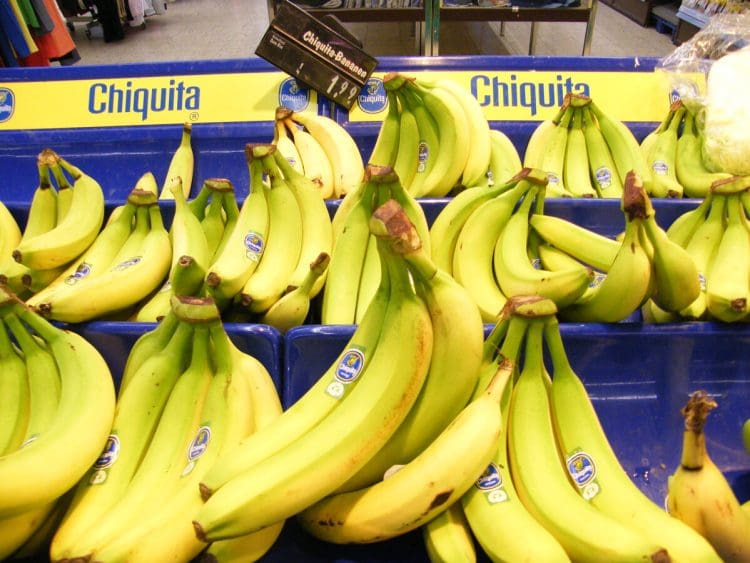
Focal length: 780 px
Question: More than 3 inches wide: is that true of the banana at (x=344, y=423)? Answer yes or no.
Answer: no

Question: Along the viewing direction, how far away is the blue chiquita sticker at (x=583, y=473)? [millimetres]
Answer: 503 millimetres

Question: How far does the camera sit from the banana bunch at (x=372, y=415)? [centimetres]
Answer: 47.2 centimetres

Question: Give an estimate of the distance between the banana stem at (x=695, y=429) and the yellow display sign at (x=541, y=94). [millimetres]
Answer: 714 millimetres

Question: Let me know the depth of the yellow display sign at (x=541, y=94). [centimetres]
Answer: 107.5 centimetres

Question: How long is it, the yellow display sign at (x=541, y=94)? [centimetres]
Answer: 42.8 centimetres

